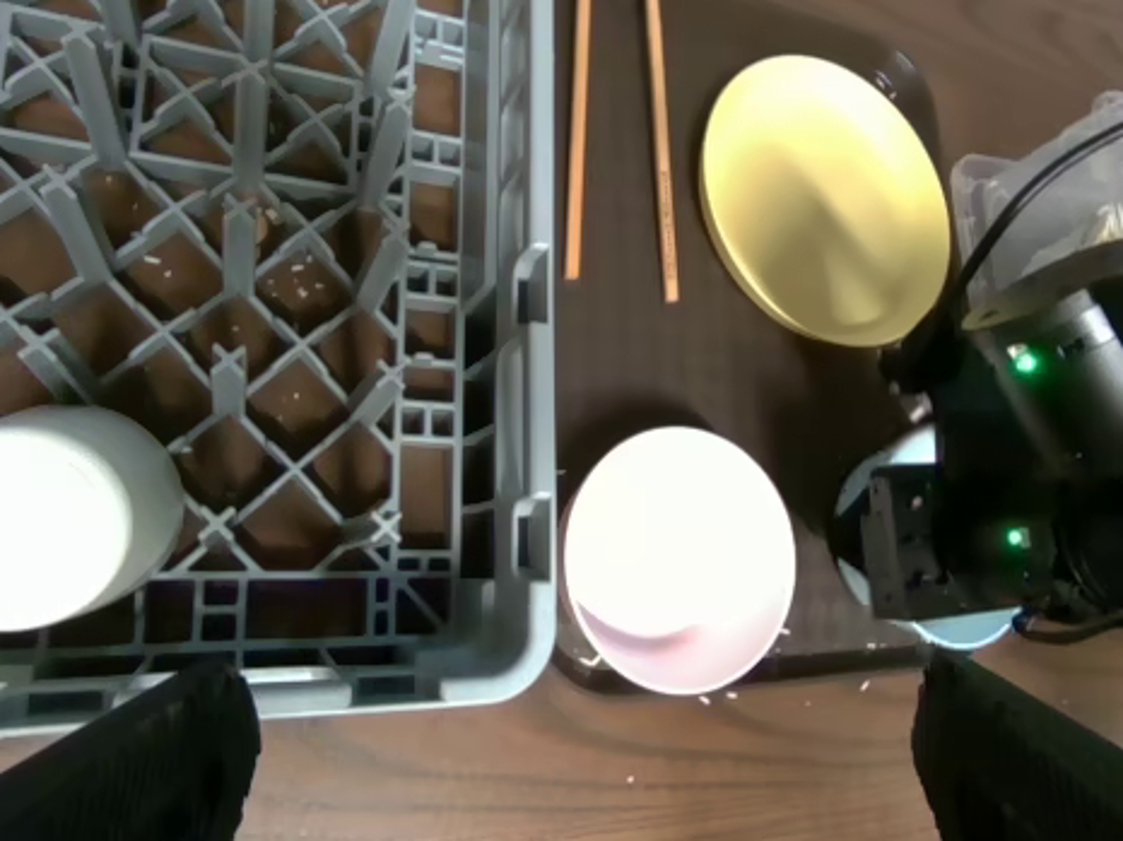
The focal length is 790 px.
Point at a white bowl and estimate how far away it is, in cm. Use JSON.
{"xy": [678, 555], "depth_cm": 40.2}
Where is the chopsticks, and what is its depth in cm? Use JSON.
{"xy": [579, 133], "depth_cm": 41.8}
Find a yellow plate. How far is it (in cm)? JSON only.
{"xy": [822, 165], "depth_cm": 49.0}
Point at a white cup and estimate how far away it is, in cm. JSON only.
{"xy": [27, 519], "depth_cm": 21.4}
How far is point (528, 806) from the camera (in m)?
0.358
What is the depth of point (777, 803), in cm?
40.7
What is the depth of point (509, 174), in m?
0.328
